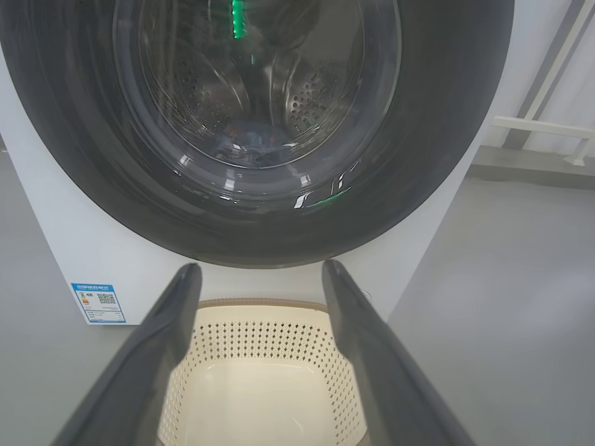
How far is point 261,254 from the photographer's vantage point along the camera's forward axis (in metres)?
0.392

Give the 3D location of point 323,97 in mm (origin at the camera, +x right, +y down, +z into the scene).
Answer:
(31, -143, 342)

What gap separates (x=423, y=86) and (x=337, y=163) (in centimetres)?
12.1

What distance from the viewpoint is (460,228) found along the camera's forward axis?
38.20 inches

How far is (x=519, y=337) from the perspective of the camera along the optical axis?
2.147ft

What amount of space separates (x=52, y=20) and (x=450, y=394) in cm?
73.3

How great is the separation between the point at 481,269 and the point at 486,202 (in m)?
0.419

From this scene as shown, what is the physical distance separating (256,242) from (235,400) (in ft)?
0.912

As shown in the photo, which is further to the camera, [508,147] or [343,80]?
[508,147]

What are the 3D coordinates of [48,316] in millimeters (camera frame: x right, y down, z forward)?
(-468, 178, 519)

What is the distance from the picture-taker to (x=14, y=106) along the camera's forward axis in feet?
0.915

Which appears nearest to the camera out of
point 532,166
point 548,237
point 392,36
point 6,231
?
point 392,36

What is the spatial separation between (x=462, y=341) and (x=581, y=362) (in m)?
0.243

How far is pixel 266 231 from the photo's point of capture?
38.0cm

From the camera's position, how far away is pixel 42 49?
9.26 inches

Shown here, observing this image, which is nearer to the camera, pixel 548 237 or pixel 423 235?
pixel 423 235

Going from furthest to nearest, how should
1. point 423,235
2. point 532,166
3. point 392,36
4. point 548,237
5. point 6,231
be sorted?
point 532,166
point 548,237
point 6,231
point 423,235
point 392,36

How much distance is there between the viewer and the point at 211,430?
43.4cm

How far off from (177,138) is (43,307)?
474 mm

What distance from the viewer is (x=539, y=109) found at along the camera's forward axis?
4.272 feet

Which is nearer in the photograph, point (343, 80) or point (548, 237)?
point (343, 80)

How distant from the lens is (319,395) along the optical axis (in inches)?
19.63

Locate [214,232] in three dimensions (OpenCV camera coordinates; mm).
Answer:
(-103, 13, 370)
